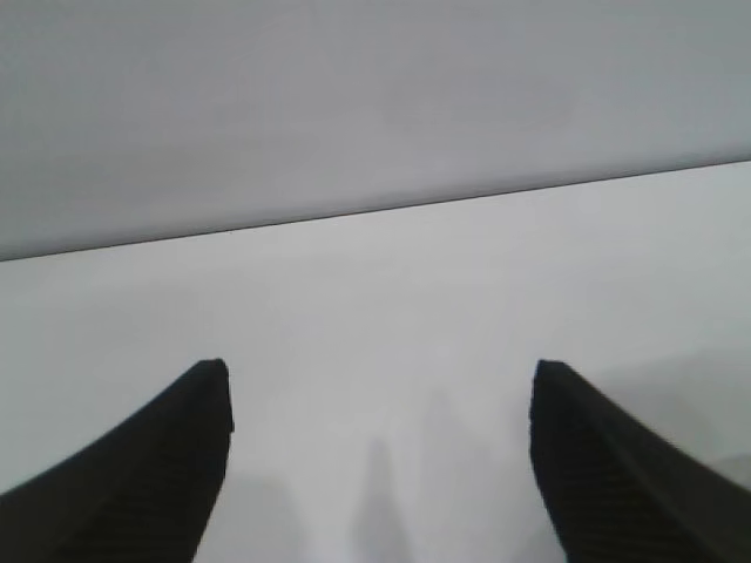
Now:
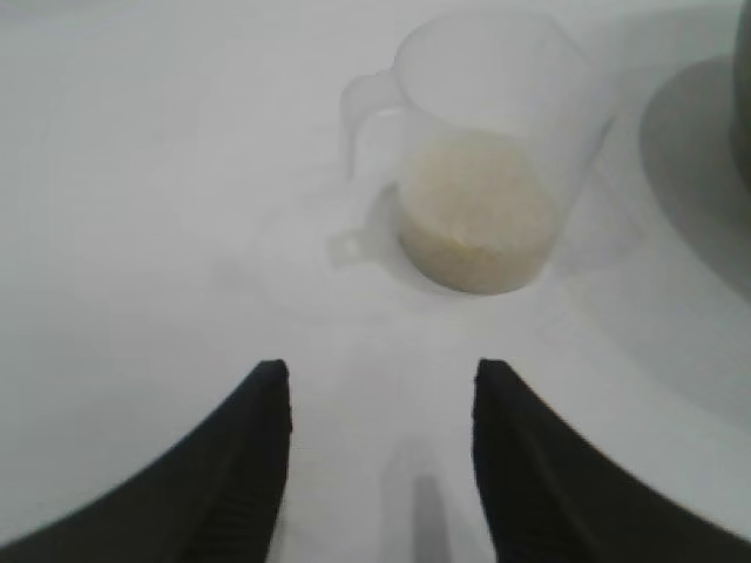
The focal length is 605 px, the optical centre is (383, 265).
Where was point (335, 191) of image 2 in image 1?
out of view
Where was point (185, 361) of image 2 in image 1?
out of view
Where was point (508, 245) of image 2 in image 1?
out of view
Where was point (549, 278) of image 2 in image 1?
out of view
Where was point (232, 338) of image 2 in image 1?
out of view
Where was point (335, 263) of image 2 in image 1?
out of view
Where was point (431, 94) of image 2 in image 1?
out of view
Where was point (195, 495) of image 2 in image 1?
on the gripper
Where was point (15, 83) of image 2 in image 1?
out of view
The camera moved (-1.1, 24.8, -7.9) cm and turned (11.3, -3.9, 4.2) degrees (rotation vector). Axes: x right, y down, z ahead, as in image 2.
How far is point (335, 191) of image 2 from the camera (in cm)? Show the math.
In image 1: out of view, so can't triangulate
Depth ≈ 26.3 cm
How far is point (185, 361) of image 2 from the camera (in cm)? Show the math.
In image 1: out of view, so can't triangulate
Depth ≈ 20.6 cm
